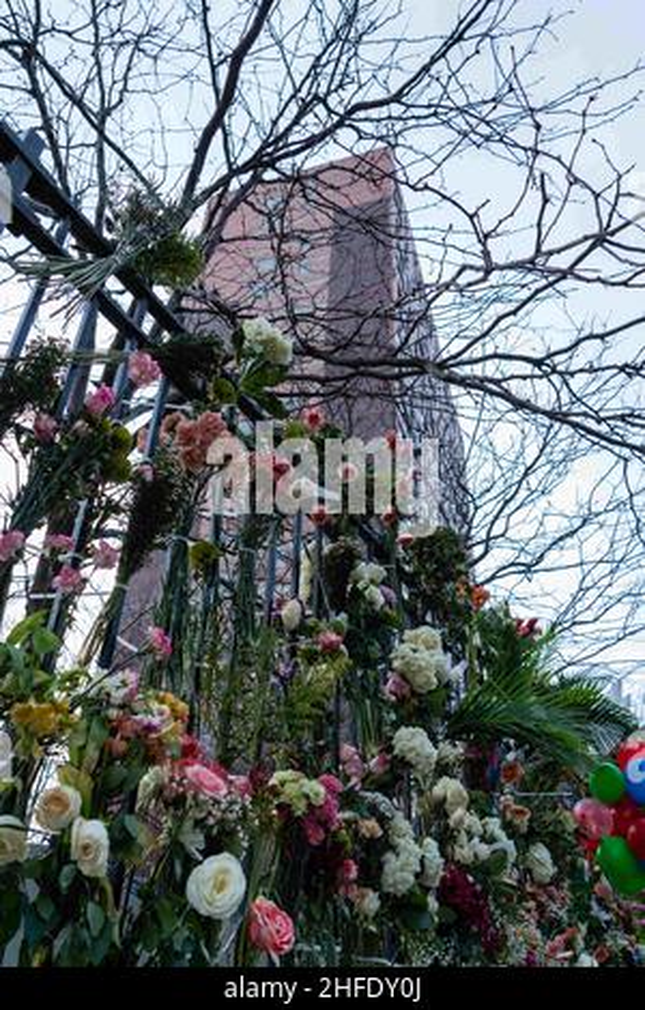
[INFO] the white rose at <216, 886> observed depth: 1.39 m
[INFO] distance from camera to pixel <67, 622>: 1.66 m
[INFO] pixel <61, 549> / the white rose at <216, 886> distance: 0.59 m
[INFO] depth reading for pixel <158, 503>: 1.75 m
